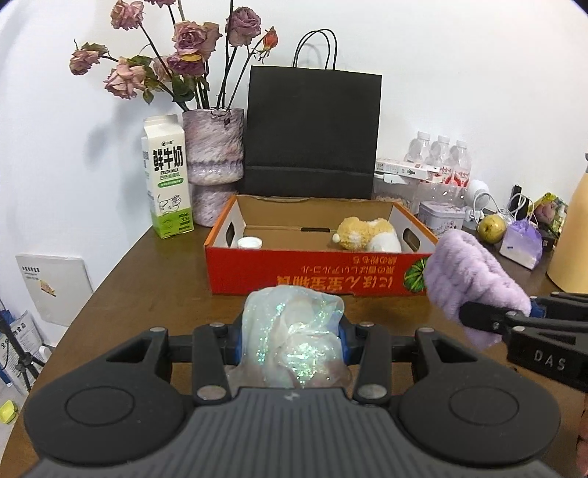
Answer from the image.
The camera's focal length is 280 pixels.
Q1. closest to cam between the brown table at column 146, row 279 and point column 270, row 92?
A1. The brown table at column 146, row 279.

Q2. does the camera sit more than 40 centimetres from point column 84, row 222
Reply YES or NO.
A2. YES.

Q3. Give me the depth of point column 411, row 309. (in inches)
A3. 13.3 inches.

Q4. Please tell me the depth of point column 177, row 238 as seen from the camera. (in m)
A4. 0.498 metres.

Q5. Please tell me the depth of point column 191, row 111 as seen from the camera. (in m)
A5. 0.443 metres.

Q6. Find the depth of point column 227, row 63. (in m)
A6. 0.386 metres.

